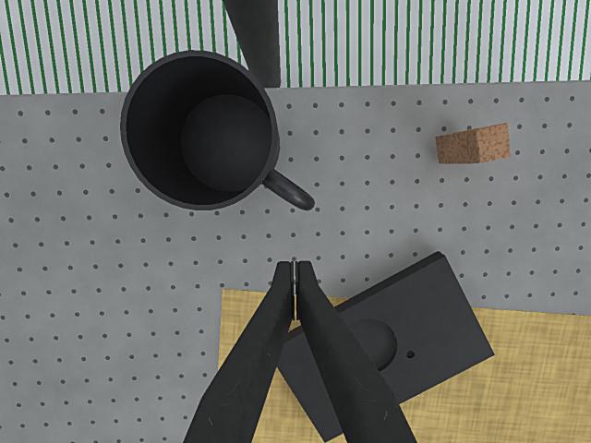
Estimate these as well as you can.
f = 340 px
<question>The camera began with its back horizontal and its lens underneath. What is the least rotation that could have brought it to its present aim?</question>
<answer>around 10°</answer>
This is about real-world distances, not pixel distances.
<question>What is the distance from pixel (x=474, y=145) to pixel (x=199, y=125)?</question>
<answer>around 0.200 m</answer>
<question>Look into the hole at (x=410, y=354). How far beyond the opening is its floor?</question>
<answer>around 0.004 m</answer>
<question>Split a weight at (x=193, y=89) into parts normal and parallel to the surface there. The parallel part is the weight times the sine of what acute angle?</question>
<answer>around 90°</answer>
